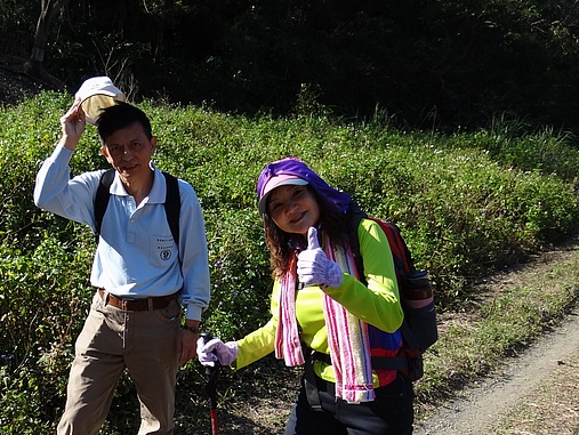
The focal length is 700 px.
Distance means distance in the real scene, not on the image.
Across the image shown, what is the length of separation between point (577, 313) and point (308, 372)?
15.8 feet

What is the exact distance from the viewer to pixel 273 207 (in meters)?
2.52

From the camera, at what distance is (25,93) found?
12587 millimetres

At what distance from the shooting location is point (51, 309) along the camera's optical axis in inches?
162

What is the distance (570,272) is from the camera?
793 cm

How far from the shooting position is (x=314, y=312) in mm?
2565

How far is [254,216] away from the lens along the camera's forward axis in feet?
19.5

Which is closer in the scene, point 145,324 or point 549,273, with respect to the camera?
point 145,324

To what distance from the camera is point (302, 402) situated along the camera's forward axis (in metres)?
2.70

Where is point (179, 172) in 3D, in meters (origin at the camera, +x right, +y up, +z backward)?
(-1.16, 0.47, -7.40)

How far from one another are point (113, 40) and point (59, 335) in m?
13.6

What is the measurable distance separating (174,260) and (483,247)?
19.3ft

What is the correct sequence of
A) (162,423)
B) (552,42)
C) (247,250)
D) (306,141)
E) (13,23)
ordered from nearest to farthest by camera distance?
(162,423) → (247,250) → (306,141) → (13,23) → (552,42)

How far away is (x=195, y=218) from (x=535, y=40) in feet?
79.6

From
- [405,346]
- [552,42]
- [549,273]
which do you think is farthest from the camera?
[552,42]

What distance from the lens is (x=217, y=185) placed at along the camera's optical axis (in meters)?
6.98

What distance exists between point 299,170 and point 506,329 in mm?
4052

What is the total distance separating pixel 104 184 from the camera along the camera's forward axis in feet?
9.59

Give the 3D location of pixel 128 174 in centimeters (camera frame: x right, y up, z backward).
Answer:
(-66, 18, -284)

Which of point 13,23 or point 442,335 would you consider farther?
point 13,23

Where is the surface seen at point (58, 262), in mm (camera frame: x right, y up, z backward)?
(-1409, -272, -4204)

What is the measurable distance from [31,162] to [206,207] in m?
1.66
